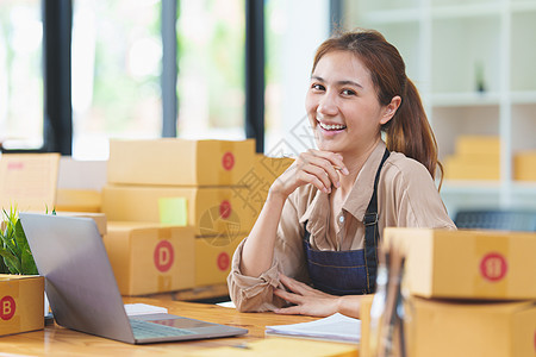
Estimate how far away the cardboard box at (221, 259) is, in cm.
448.2
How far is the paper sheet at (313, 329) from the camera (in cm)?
259.5
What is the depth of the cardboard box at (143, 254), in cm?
412.8
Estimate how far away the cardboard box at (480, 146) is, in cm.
831.1
